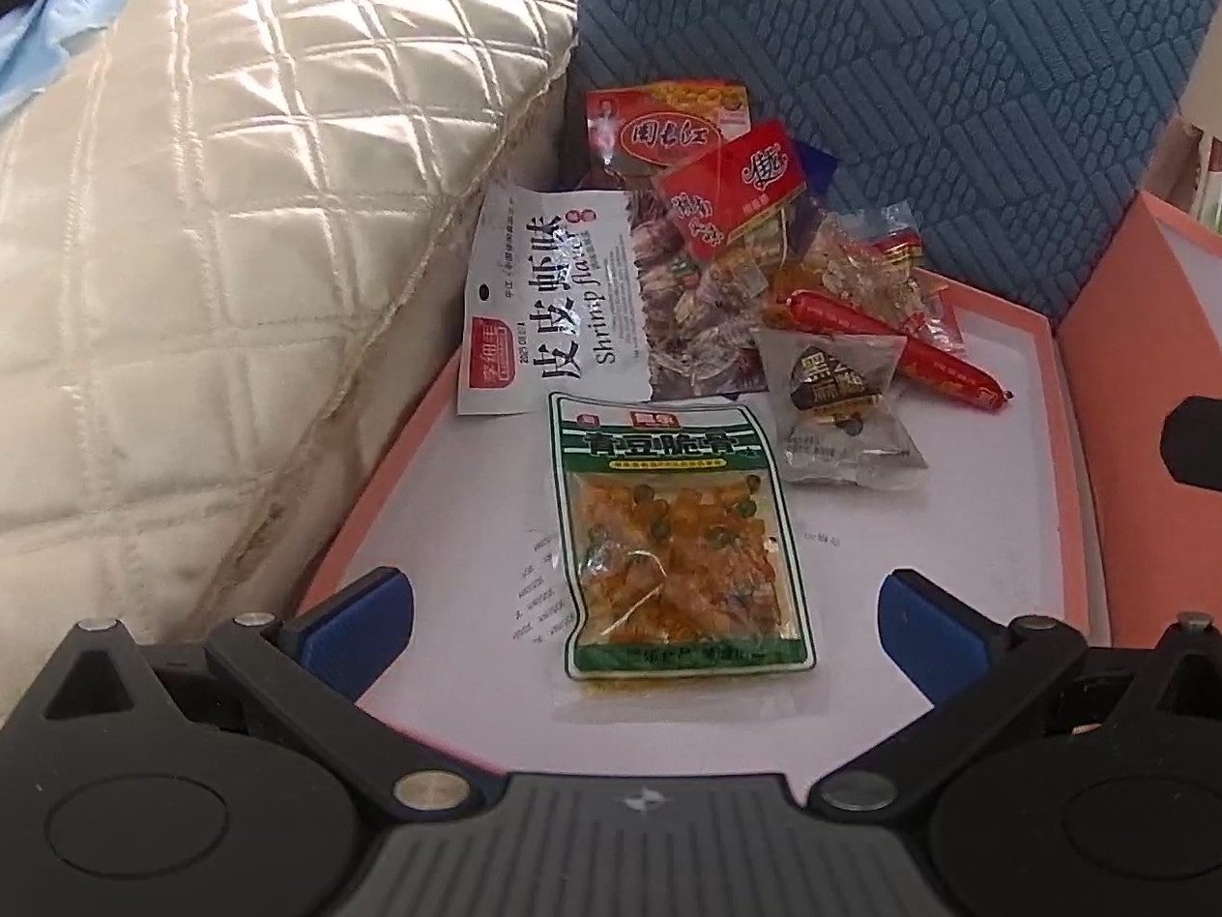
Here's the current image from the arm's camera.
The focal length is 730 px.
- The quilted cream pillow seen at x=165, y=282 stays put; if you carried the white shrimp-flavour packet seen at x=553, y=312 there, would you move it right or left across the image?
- left
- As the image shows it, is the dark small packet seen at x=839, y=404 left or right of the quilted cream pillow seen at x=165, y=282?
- right
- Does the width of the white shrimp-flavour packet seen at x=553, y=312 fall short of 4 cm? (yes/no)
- no
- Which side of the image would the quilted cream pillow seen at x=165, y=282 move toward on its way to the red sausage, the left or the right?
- right
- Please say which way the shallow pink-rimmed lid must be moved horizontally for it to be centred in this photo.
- left
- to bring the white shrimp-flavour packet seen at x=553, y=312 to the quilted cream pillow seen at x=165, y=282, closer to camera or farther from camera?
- closer
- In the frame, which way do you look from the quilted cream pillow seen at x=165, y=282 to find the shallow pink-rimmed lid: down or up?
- down
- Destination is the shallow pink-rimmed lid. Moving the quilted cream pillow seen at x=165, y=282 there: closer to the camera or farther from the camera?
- farther
